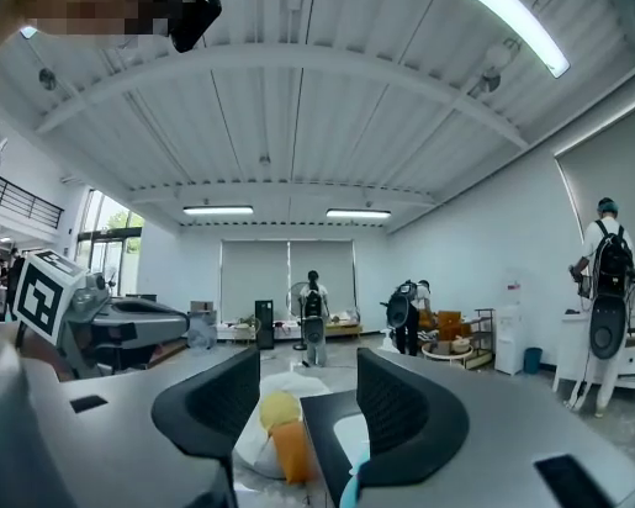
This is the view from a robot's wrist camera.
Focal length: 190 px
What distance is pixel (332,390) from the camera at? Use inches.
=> Estimated at 79.3 in.
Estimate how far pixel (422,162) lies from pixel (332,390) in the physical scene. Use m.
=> Around 3.236 m, point to point.
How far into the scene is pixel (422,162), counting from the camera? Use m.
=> Roughly 2.252 m from the viewpoint.
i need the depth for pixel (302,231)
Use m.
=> Approximately 4.594 m.
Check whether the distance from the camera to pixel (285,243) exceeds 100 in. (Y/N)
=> Y
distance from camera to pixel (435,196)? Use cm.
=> 307.9 cm, roughly.
